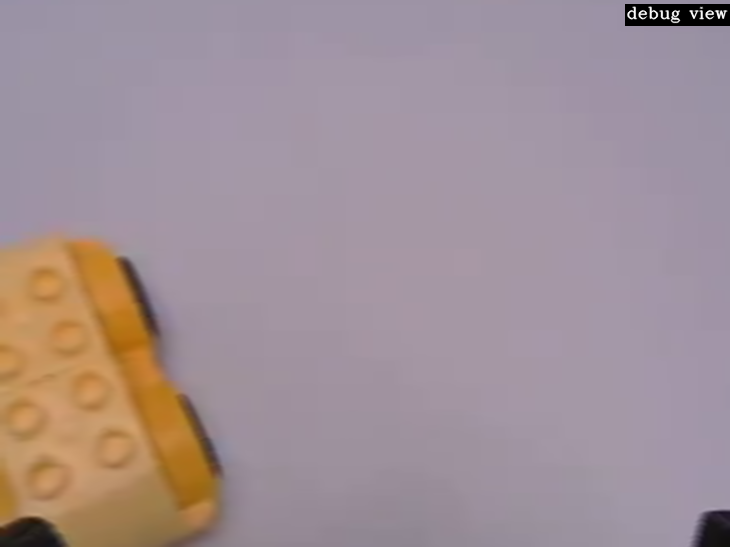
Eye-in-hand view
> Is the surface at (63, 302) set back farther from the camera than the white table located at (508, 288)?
No
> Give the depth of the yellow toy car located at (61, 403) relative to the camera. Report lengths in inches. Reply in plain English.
The yellow toy car located at (61, 403) sits about 6.5 inches away.
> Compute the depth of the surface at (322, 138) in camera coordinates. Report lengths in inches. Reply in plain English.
The depth is 10.3 inches.
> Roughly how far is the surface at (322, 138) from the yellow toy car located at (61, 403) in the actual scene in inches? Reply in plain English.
5.6 inches
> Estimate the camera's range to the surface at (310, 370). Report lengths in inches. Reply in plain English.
The camera is 8.6 inches from the surface at (310, 370).
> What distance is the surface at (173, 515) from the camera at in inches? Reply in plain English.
Looks like 6.5 inches.
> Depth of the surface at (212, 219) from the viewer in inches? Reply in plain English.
Its depth is about 9.3 inches.
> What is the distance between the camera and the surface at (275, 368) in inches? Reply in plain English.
About 8.5 inches from the camera.
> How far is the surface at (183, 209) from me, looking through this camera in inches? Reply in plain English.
Looks like 9.3 inches.
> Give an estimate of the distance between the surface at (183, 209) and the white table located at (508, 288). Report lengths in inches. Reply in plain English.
approx 4.8 inches
